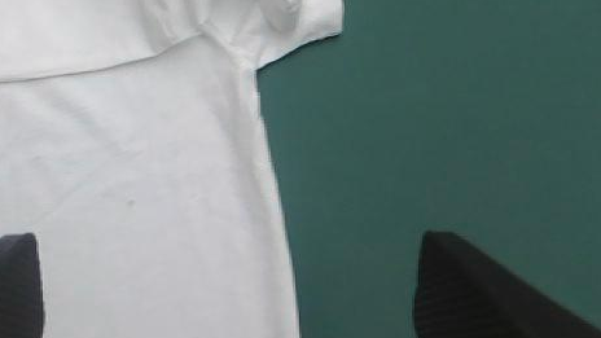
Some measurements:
**sideways offset the T-shirt near (38, 153) vs gripper
[A] left: 11.0 centimetres [B] right: 11.0 centimetres**
A

**I need the approach-axis distance from the fingertips to the T-shirt near (38, 153).
[A] 11.5 centimetres [B] 54.2 centimetres [C] 5.3 centimetres [D] 24.9 centimetres**
D

